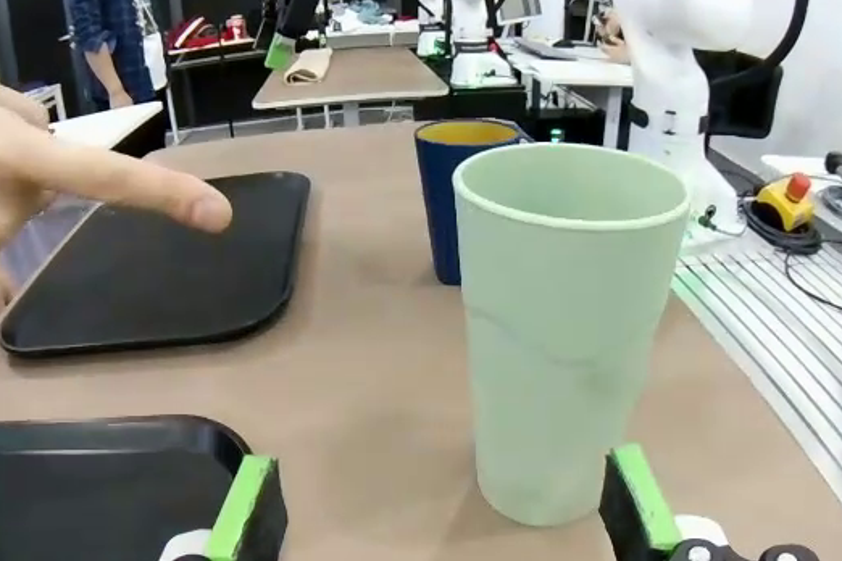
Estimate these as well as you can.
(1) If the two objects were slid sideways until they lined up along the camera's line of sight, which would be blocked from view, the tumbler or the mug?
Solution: The mug
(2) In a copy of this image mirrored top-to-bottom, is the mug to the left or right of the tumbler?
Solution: Left
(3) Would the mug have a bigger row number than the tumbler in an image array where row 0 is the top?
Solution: No
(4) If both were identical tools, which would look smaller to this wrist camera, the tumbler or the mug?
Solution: The mug
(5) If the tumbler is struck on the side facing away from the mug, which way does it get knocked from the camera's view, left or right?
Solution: Left
